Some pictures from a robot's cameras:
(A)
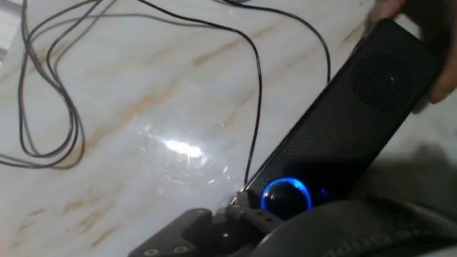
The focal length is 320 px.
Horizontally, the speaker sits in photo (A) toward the right.
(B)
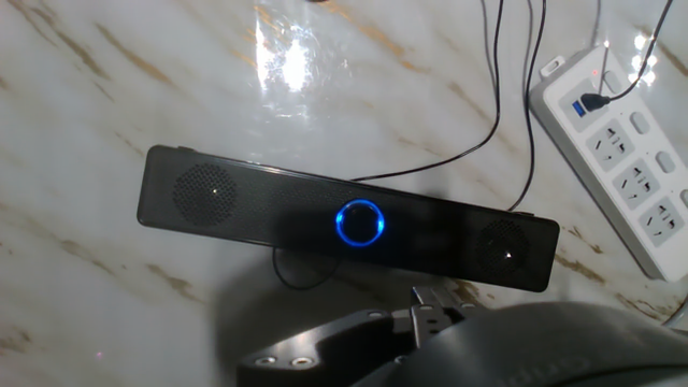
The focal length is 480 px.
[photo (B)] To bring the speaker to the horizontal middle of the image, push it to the right.
